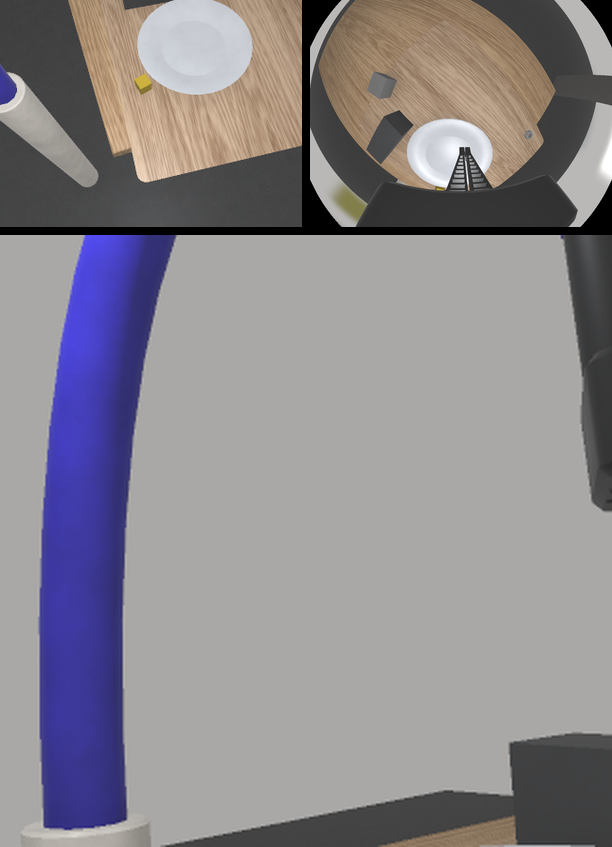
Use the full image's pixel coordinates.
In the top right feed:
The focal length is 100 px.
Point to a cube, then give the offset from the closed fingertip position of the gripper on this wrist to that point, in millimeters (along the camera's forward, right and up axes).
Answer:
(381, 85), offset (30, -177, 112)

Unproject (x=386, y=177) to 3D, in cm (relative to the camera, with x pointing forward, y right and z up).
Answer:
(119.0, -128.2, -110.2)

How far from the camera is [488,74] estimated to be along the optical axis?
234 millimetres

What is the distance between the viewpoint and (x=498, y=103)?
25.1cm

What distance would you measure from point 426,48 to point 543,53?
173.0 centimetres

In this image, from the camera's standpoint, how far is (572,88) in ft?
2.349

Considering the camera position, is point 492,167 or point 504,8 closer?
point 492,167

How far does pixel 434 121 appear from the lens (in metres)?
0.224

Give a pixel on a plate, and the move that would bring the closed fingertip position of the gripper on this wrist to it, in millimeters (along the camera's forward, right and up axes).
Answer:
[443,149], offset (119, -52, -44)

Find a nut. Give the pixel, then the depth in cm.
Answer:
(530, 135), 27.6 cm

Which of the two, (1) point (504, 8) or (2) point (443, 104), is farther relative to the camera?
(1) point (504, 8)

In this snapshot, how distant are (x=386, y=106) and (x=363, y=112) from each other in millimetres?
106

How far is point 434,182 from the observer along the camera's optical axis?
0.266 meters

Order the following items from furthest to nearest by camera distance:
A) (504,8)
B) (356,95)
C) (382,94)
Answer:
(504,8), (356,95), (382,94)

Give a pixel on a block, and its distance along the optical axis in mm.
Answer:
[388,135], 170 mm

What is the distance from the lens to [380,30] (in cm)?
17.0

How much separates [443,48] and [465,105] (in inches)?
5.97

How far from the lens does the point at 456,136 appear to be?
253 mm

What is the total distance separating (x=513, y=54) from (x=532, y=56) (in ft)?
0.256

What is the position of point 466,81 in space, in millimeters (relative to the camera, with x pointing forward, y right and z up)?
(233, 13, 75)

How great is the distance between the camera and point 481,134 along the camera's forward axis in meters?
0.243
